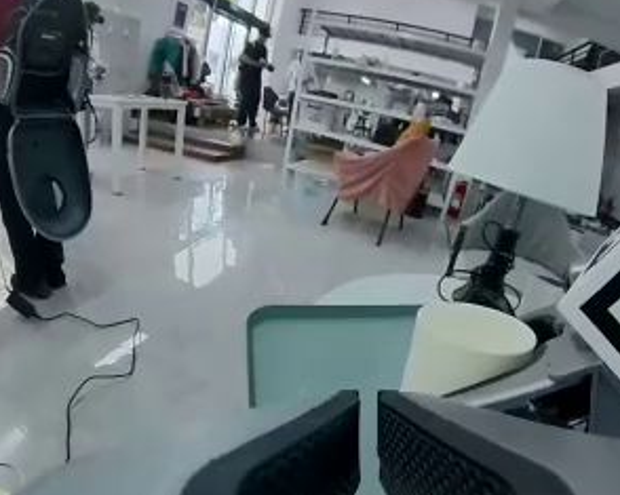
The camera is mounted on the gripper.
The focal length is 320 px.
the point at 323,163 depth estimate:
3.4 m
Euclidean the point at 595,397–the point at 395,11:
5.7 m
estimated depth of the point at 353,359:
0.3 m
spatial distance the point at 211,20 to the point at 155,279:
5.0 m
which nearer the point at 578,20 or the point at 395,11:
the point at 578,20
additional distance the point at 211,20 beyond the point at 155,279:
3.1 m
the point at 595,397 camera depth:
0.1 m
